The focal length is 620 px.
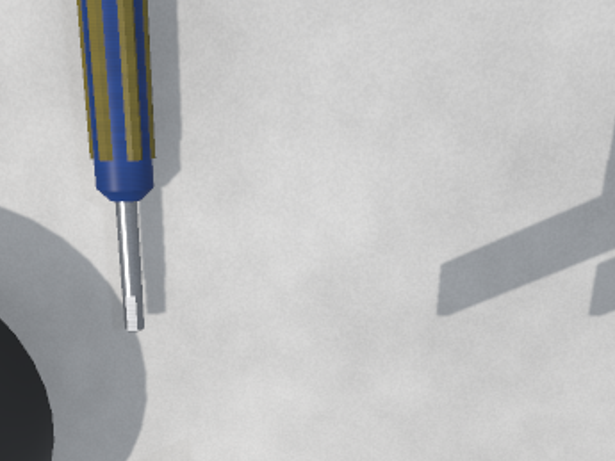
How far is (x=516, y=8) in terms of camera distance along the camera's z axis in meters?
0.16

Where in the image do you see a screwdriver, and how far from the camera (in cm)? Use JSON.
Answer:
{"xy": [116, 56], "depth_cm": 14.0}

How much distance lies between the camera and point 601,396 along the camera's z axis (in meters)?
0.18

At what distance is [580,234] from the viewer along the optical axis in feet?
0.55

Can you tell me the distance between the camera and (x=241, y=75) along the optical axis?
15.7 centimetres

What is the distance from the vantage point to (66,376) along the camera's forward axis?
16.9 cm

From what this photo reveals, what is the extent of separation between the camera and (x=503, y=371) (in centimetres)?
17.5

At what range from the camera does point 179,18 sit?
0.15 metres
